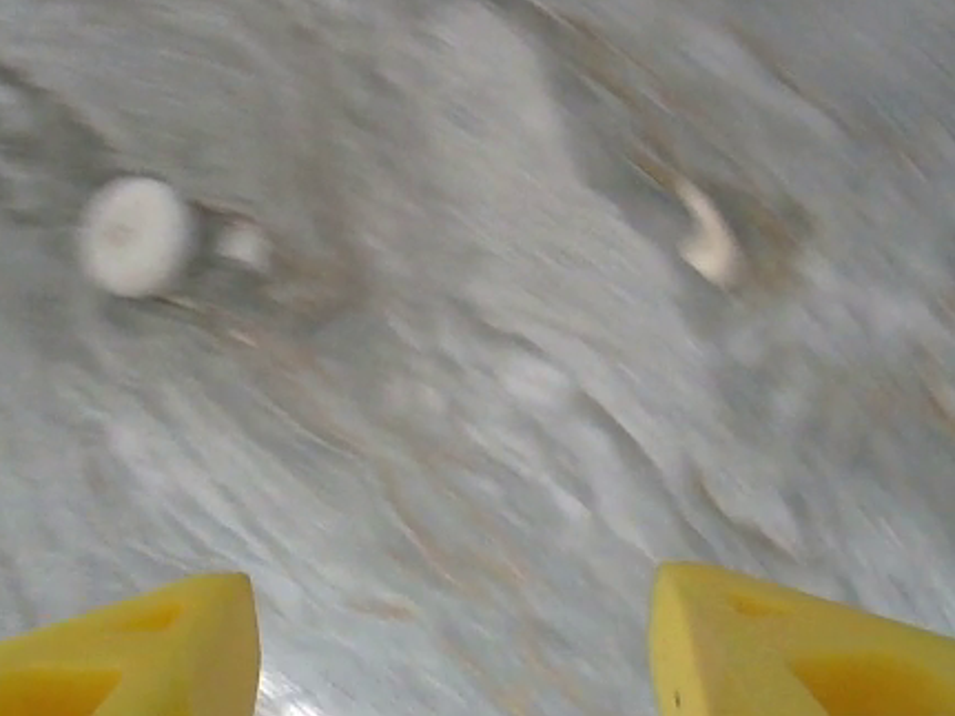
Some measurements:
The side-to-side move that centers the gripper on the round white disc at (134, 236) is 126 mm left.
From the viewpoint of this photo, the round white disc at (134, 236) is 344 mm away.
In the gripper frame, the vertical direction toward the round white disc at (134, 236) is down.
